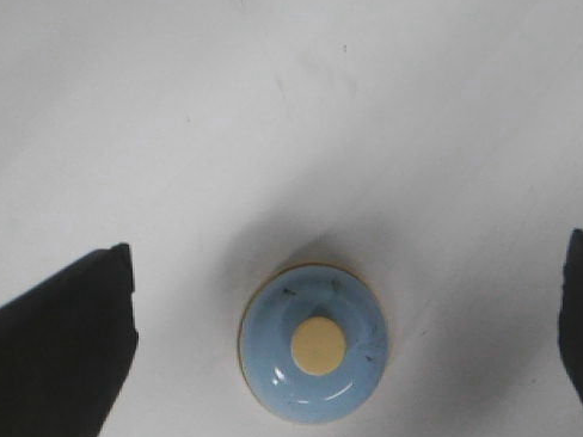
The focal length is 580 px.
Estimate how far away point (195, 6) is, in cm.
28.4
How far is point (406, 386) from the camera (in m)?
0.25
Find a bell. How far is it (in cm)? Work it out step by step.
Pixel: (315, 342)
Endpoints: (239, 343), (387, 343)
Size in pixels = 387 - 239 = 148 px
True size ≈ 5.8 cm
Depth = focal length * true size / size in pixels = 580 * 5.8 / 148 = 22.7 cm
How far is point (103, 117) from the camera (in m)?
0.27
